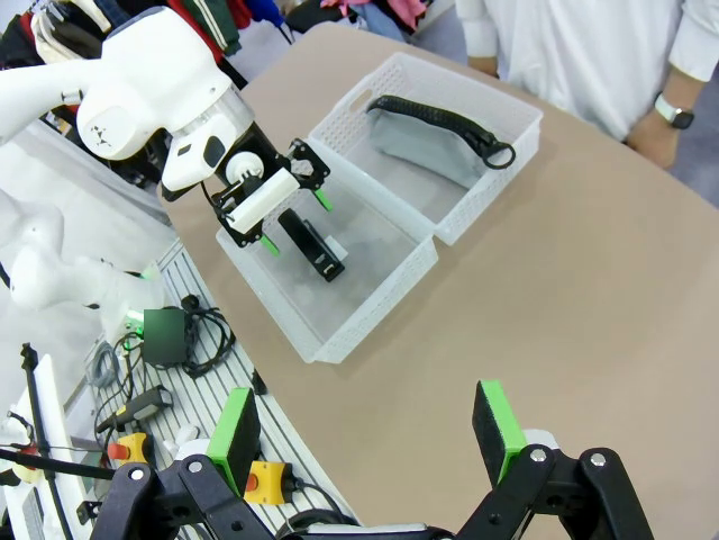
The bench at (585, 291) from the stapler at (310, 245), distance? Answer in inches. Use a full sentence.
The distance from the bench at (585, 291) to the stapler at (310, 245) is 14.4 inches.
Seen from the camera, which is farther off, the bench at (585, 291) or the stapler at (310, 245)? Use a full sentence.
From the camera's viewpoint, the farther of the bench at (585, 291) and the stapler at (310, 245) is the stapler.
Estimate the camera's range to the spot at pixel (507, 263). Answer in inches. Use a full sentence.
In camera coordinates, the spot at pixel (507, 263) has a depth of 19.0 inches.
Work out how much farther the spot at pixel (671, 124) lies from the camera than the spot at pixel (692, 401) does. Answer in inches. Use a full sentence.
How much farther the spot at pixel (671, 124) is than the spot at pixel (692, 401) from the camera: 4.6 inches.
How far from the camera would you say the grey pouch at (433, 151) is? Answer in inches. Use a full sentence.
Along the camera's viewing axis, the grey pouch at (433, 151) is 21.6 inches out.
